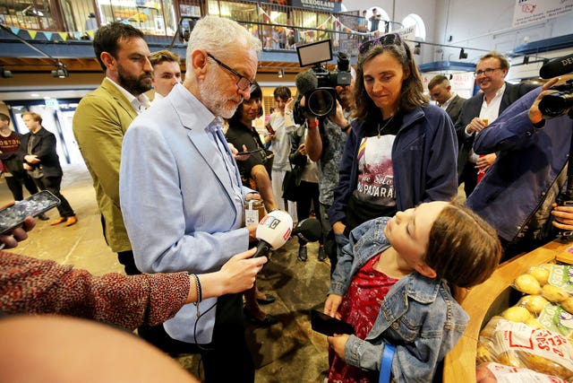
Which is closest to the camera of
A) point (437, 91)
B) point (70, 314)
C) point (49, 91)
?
point (70, 314)

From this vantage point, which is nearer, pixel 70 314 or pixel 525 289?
pixel 70 314

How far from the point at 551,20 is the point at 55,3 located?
18.0 metres

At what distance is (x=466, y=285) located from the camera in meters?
0.84

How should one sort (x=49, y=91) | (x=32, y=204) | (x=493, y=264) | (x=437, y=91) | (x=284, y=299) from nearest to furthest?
(x=493, y=264) < (x=32, y=204) < (x=284, y=299) < (x=437, y=91) < (x=49, y=91)

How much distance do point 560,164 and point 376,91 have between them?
97cm

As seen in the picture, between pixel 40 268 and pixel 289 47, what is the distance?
34.8 feet

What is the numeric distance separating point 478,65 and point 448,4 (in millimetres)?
16500

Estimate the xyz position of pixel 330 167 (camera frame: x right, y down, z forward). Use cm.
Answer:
(38, -21, 224)

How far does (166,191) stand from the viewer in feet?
2.78

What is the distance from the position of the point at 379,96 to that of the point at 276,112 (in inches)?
105

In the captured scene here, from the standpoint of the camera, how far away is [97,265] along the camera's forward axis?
3.29 meters

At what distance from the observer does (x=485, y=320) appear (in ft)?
3.49

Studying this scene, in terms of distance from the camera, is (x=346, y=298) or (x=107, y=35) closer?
(x=346, y=298)

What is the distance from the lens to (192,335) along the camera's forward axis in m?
1.05

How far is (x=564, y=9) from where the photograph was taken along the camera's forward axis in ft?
22.1

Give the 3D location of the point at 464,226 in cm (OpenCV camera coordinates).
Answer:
(56, 11, 81)

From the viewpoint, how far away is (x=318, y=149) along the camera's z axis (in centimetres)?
207

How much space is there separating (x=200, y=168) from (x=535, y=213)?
1714 mm

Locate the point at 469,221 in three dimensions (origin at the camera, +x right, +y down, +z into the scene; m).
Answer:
(0.58, 0.10, 0.82)

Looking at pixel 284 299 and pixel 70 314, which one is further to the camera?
pixel 284 299

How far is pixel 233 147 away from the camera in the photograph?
6.40 feet

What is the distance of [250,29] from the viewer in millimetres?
9695
